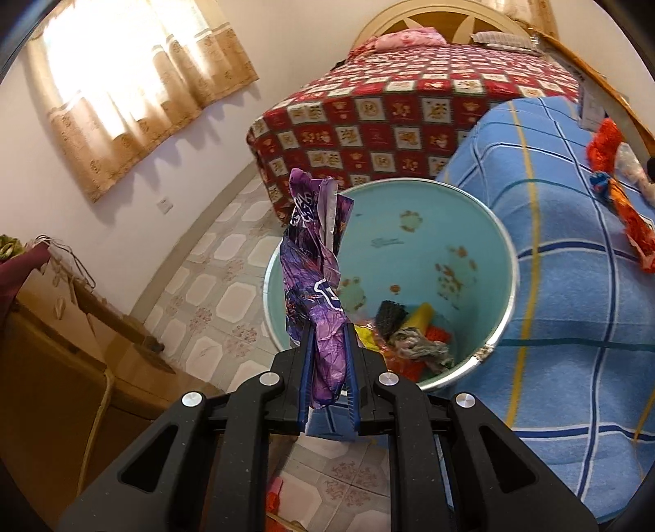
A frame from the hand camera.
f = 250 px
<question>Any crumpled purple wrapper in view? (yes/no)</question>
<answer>yes</answer>
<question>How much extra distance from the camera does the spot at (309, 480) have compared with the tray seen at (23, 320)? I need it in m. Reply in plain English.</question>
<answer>I can't find the tray in this picture.</answer>
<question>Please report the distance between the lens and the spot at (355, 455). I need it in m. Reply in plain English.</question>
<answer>The depth of the spot at (355, 455) is 0.560 m.</answer>
